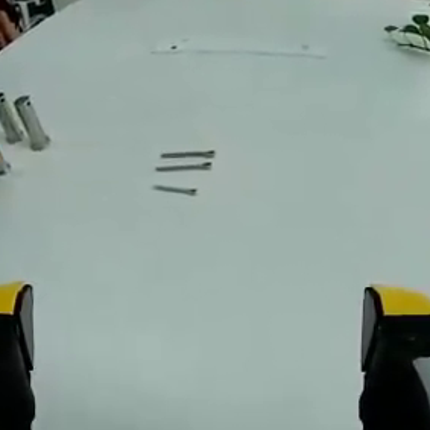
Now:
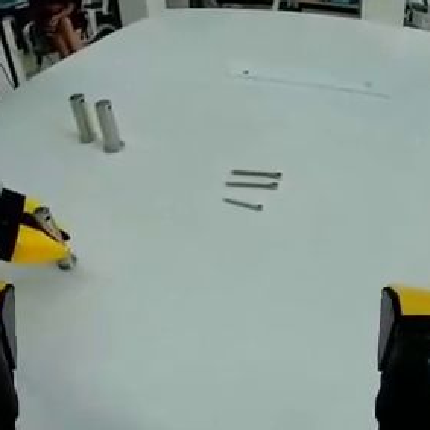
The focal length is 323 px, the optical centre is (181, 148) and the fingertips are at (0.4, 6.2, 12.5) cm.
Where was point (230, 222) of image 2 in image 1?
[164, 212]
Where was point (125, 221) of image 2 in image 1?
[56, 223]
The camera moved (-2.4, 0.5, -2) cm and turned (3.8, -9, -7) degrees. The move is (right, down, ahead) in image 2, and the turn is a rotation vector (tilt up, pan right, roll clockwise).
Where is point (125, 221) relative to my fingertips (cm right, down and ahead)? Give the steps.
In image 1: (56, 223)
Lens distortion: too large to triangulate
Depth by eye ≈ 30.0 cm
Right of the camera ≈ -5.4 cm
Down from the camera ≈ 6.9 cm
Offset = (right, down, depth) − fingertips = (-5.4, 6.9, 30.0) − (0.4, 6.2, 12.5) = (-5.8, 0.7, 17.5) cm
Between the fingers? no
